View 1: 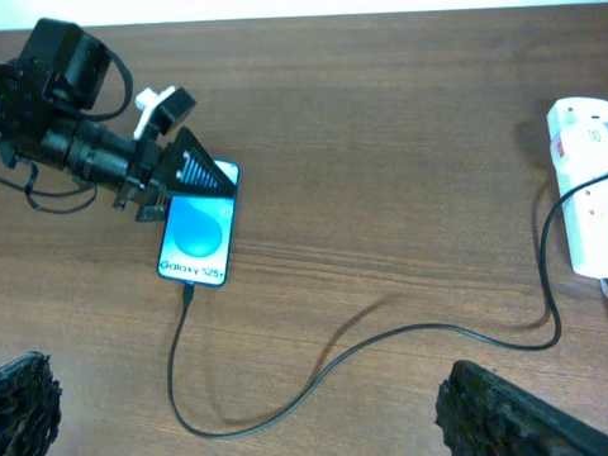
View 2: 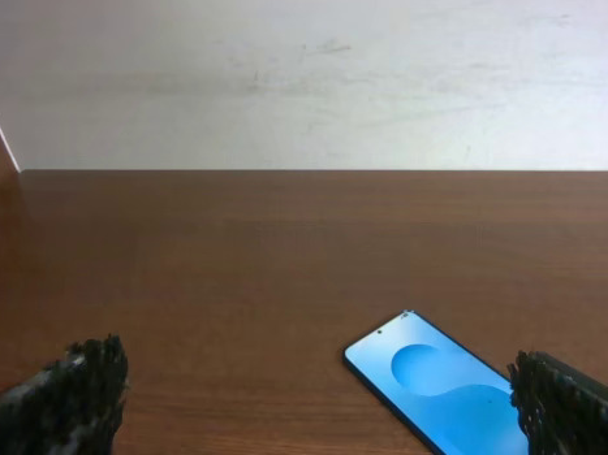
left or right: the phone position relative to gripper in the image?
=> right
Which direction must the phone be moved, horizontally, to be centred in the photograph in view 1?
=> right
